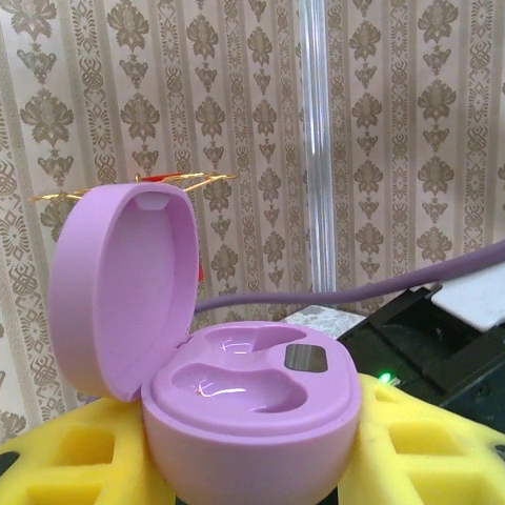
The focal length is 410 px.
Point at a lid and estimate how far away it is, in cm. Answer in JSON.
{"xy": [123, 276], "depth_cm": 8.3}
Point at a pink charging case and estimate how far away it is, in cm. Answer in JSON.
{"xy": [261, 451], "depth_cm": 5.7}
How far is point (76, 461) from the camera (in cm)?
6.9
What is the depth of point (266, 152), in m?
0.845
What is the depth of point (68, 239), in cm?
6.1
